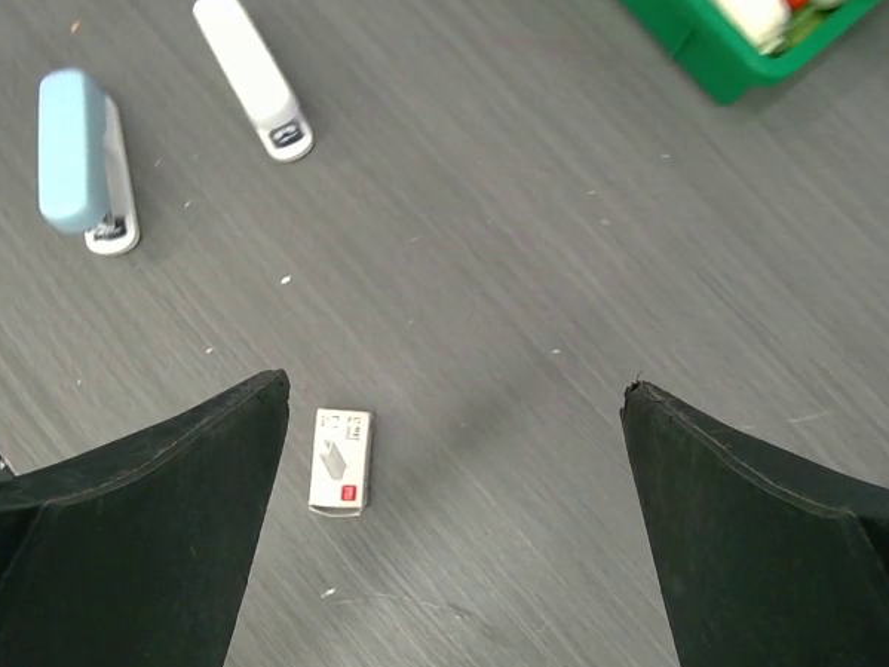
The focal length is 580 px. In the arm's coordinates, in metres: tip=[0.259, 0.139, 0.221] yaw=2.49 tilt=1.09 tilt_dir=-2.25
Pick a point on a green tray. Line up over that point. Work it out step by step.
Green tray: pixel (699, 39)
Where the gripper would land: (438, 421)
Offset right in the picture: about 0.159 m
Offset up in the picture: about 0.234 m
Picture right, in the arm's axes = (cos(yaw), sin(yaw)) = (cos(2.49), sin(2.49)) = (-0.795, 0.606)
Picture up, in the arm's axes = (-sin(yaw), cos(yaw)) = (-0.606, -0.795)
Move = offset right * picture right + offset up * picture up = 0.159 * (-0.795, 0.606) + 0.234 * (-0.606, -0.795) = (-0.268, -0.090) m
Target = tip + move = (0.259, 0.139) + (-0.268, -0.090) = (-0.009, 0.049) m
Length of the move = sqrt((-0.268)^2 + (-0.090)^2) = 0.283 m
Lined up before moving (within 0.02 m)? 0.283 >= 0.02, so no
